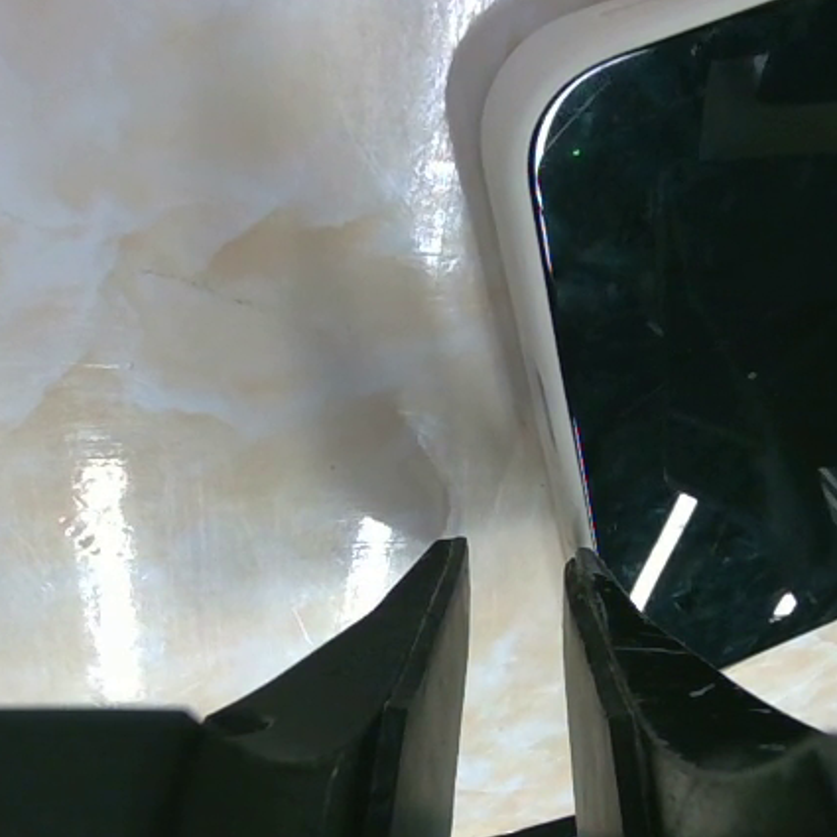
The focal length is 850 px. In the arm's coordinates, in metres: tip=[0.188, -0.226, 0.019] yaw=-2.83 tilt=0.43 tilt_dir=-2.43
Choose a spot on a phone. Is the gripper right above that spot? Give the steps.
Phone: at (741, 128)
Going straight down, the gripper lands at: (485, 529)
Offset right in the image ≈ 0.031 m
Offset up in the image ≈ 0.073 m
Image right, in the arm's axes = (cos(yaw), sin(yaw)) = (cos(-2.83), sin(-2.83)) = (-0.952, -0.307)
Image up, in the arm's axes = (-sin(yaw), cos(yaw)) = (0.307, -0.952)
Move = offset right · image right + offset up · image up = 0.031 · (-0.952, -0.307) + 0.073 · (0.307, -0.952) = (-0.007, -0.079) m
Goal = tip + move = (0.188, -0.226) + (-0.007, -0.079) = (0.181, -0.305) m
Distance to move = √((-0.007)² + (-0.079)²) = 0.079 m
Lined up (within 0.02 m)? 0.079 ≥ 0.02, so no
